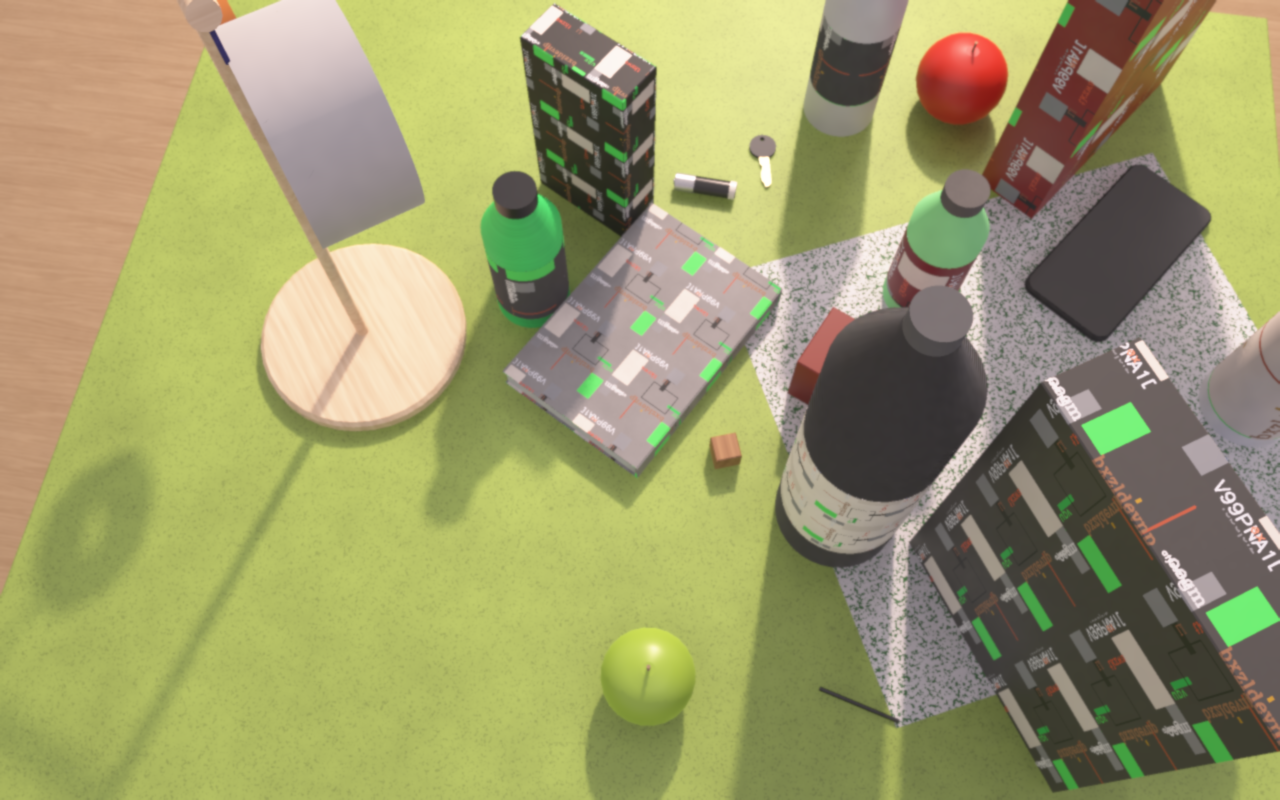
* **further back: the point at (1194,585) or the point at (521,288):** the point at (521,288)
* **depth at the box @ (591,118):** 0.78 metres
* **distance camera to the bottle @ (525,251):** 0.77 metres
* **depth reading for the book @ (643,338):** 0.85 metres
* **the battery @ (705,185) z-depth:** 0.91 metres
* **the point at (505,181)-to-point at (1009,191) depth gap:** 0.16 metres
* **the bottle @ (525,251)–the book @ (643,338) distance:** 0.12 metres
